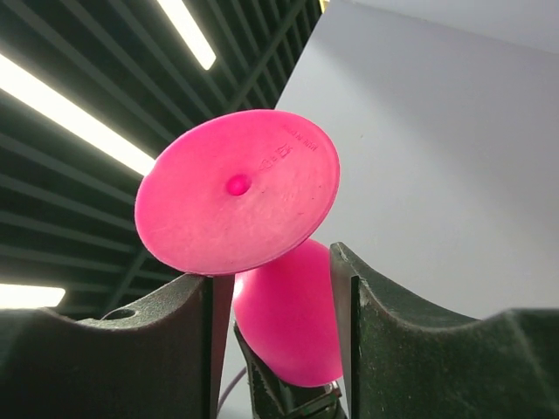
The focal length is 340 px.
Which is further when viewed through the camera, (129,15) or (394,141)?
(129,15)

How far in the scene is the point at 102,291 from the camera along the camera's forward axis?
92.03 inches

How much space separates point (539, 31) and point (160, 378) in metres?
0.829

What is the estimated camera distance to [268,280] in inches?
7.49

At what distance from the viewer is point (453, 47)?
2.316 ft

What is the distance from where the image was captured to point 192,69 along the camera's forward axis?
2043mm

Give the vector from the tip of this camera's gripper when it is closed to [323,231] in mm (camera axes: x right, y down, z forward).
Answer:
(81, 21, 571)

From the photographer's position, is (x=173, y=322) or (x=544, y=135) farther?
(x=544, y=135)

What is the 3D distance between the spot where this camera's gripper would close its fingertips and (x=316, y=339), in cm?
7.1

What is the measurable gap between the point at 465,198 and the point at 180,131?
6.421 feet

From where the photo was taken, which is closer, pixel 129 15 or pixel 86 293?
pixel 129 15

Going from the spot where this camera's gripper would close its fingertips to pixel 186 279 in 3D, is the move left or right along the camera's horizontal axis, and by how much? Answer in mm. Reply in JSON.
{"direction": "left", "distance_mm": 28}

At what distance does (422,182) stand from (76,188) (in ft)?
5.763

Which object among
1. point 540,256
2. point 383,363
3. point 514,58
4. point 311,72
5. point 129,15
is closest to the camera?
point 383,363

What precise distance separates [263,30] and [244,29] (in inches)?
8.63

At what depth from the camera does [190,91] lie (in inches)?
82.02

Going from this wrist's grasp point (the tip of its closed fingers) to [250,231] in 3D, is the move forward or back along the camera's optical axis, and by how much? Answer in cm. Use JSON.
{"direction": "back", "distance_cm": 4.3}

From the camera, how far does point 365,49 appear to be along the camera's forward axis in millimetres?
766

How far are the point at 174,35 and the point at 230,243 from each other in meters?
2.049

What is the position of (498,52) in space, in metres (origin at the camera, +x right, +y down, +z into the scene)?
(0.426, -0.323, 0.677)

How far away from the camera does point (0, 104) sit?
1308 mm

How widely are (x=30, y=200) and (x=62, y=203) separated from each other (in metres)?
0.146

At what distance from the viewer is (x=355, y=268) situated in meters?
0.110

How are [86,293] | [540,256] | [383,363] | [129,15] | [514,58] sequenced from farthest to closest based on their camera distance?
1. [86,293]
2. [129,15]
3. [514,58]
4. [540,256]
5. [383,363]

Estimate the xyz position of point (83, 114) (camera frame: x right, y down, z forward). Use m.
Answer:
(-0.919, -0.452, 1.545)

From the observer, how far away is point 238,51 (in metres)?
2.288

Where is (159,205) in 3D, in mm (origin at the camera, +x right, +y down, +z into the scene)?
(-44, -3, 120)
